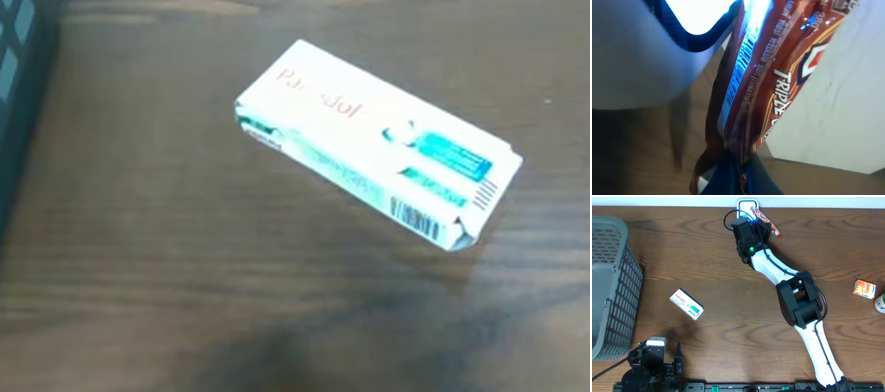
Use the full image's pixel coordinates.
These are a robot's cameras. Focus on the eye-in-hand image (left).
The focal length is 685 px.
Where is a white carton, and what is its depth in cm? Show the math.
Pixel: (379, 147)
Endpoints: (345, 189), (403, 90)
Apparent span = sqrt((403 - 345)^2 + (189 - 90)^2) = 115 px
Real span: about 5.5 cm
Depth = focal length * real span / apparent span = 685 * 5.5 / 115 = 32.8 cm
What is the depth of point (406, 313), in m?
0.295
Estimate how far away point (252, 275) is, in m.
0.309
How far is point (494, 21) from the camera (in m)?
0.377
